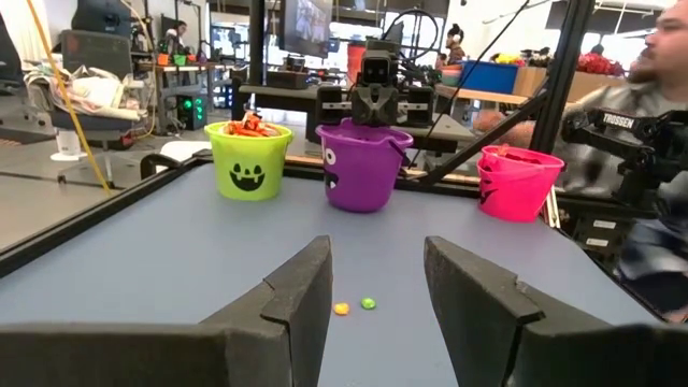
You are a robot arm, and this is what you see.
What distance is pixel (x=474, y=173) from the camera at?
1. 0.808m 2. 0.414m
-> 1
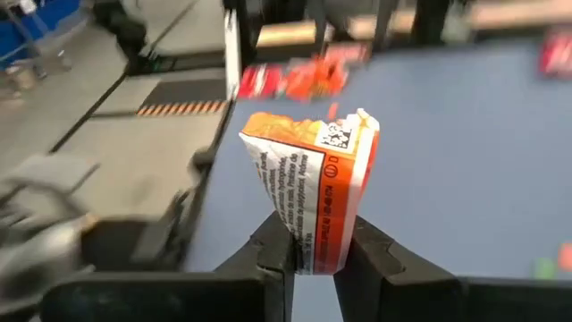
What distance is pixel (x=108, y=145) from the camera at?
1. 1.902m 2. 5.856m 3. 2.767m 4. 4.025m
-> 1
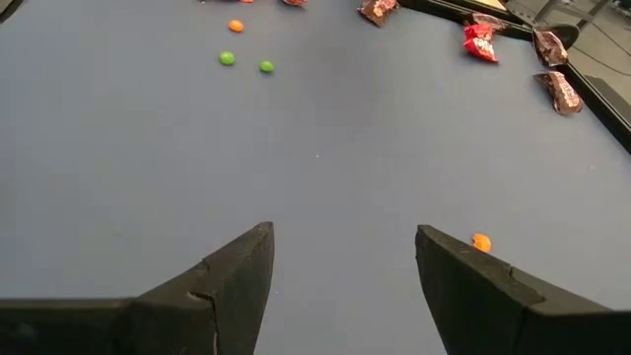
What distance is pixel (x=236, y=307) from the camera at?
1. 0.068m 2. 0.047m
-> 1
